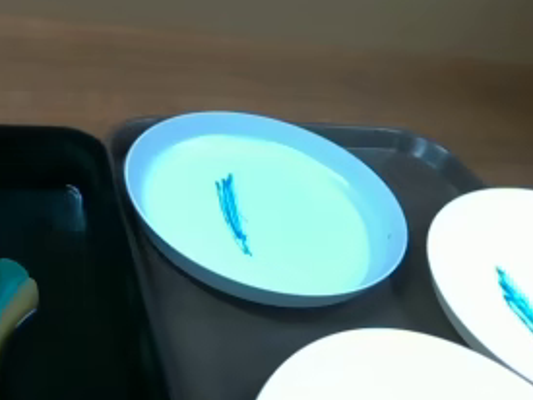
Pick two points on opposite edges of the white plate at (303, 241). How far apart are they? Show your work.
Physical size ≈ 18.1 cm
Edges: (129, 156), (396, 263)
Apparent size = sqrt((396 - 129)^2 + (263 - 156)^2) = 288 px
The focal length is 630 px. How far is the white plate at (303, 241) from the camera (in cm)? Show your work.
Depth = focal length * physical size / apparent size = 630 * 18.1 / 288 = 39.6 cm
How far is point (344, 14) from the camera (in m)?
0.725
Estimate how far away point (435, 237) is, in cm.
40.4
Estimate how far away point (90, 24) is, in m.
0.610
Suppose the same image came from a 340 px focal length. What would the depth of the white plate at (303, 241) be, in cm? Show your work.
Depth = focal length * physical size / apparent size = 340 * 18.1 / 288 = 21.4 cm
